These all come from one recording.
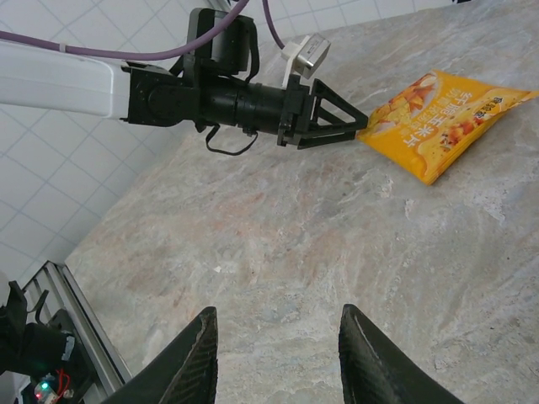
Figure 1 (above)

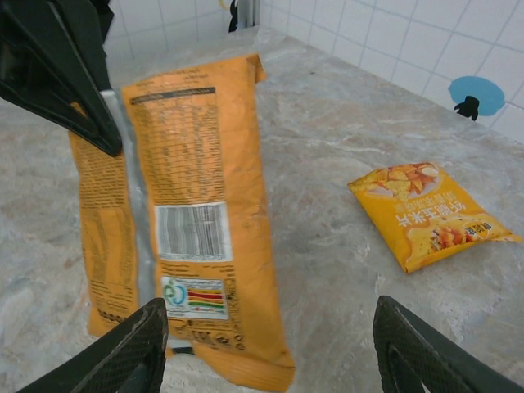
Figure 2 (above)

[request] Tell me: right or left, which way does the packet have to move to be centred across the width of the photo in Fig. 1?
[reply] Left
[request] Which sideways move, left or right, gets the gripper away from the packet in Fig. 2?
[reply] Left
